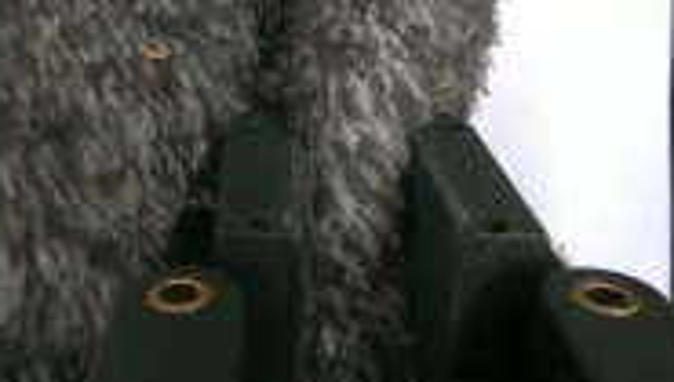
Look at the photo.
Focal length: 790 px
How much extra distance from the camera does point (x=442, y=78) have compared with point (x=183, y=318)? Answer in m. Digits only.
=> 0.042
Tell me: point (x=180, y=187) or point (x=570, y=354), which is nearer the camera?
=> point (x=570, y=354)
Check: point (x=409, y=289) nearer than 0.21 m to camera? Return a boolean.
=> True
